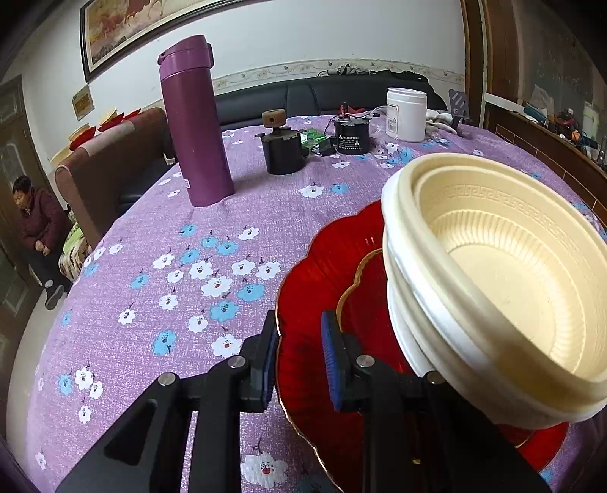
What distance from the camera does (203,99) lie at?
20.8 centimetres

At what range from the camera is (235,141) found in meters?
0.489

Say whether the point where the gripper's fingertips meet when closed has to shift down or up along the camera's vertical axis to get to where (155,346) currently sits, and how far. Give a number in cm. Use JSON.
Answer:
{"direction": "down", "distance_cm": 3.6}

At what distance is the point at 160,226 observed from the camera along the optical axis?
0.259 metres

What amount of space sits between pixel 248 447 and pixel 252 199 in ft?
0.822

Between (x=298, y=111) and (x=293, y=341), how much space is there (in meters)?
1.409

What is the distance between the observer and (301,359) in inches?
3.97

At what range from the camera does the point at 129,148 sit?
1028 mm

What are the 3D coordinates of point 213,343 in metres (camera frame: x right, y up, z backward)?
(-0.063, -0.062, -0.149)

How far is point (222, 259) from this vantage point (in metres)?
0.209

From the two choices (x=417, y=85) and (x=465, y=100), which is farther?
(x=417, y=85)

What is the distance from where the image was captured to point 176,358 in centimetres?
13.9

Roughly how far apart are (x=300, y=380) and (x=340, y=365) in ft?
0.103

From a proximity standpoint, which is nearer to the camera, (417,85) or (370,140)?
(370,140)

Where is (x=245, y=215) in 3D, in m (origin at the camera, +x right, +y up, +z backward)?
(-0.064, 0.044, -0.253)

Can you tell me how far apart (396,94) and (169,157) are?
4.898 feet

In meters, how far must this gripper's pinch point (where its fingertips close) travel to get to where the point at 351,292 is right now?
0.032

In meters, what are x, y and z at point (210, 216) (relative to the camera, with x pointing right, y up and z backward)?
(-0.109, 0.046, -0.258)

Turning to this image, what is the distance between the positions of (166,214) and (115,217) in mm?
1153

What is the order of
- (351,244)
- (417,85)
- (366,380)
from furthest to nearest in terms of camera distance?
(417,85) → (351,244) → (366,380)

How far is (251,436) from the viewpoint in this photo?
0.102m

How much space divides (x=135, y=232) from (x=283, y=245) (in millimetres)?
214

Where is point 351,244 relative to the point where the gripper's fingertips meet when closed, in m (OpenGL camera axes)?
(0.032, 0.042, -0.020)

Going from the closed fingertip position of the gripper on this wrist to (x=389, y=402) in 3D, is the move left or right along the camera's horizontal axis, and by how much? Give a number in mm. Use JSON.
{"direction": "right", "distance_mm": 25}

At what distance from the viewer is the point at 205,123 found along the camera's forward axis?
0.225 meters

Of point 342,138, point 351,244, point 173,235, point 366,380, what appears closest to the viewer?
point 366,380

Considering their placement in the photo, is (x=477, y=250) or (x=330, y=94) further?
(x=330, y=94)
